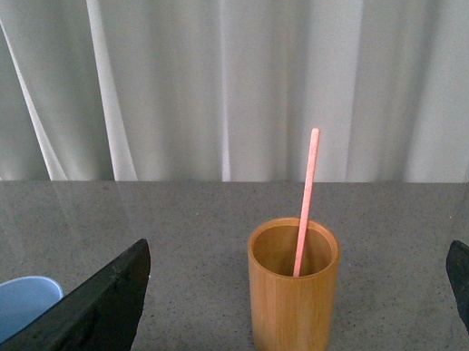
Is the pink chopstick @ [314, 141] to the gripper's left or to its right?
right
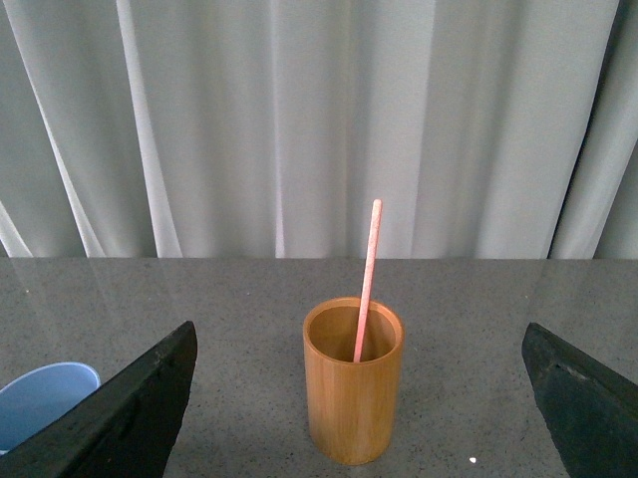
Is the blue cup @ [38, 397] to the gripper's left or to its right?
left
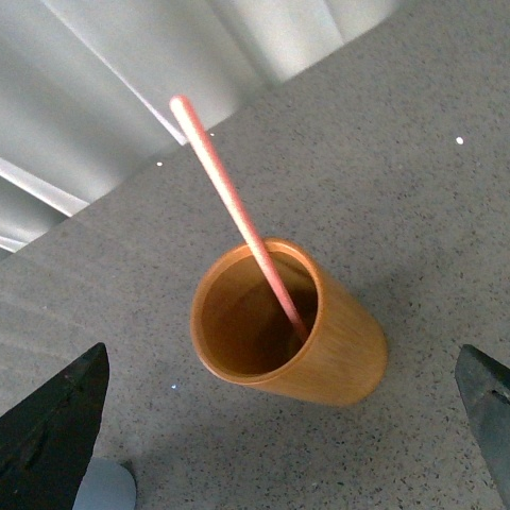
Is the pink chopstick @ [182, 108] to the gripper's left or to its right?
left
